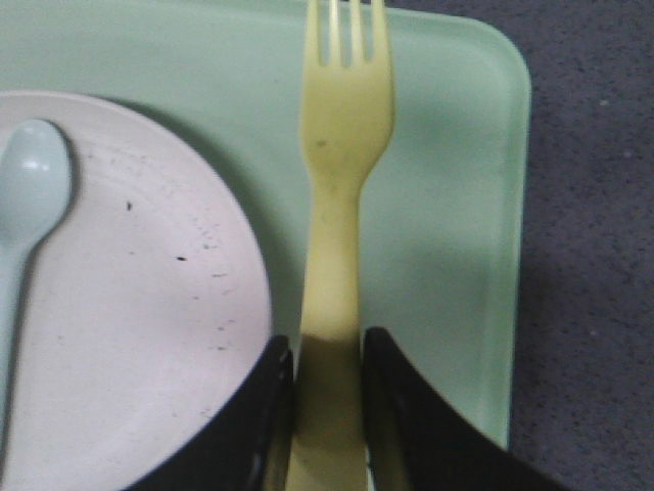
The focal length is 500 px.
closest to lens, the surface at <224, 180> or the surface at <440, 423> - the surface at <440, 423>
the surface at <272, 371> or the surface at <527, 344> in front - the surface at <272, 371>
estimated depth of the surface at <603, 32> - 0.254 metres
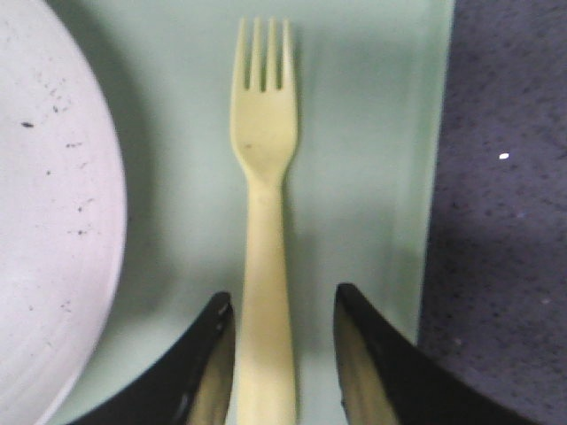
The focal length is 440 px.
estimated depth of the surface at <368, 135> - 0.168 metres
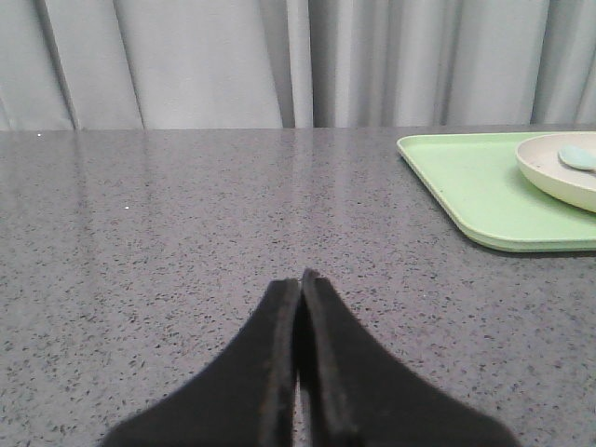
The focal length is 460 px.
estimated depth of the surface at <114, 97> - 0.614 metres
